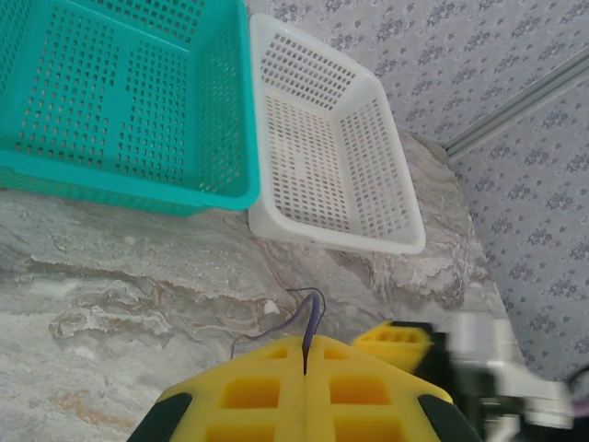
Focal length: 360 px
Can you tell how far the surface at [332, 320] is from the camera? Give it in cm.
48.9 cm

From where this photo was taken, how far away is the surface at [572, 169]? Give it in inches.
29.8 in

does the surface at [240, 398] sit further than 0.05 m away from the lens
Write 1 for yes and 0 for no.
1

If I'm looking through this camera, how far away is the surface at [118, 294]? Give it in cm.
35.1 cm

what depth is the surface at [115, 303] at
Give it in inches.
13.6 in

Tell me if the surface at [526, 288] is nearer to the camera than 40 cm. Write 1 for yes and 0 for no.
0

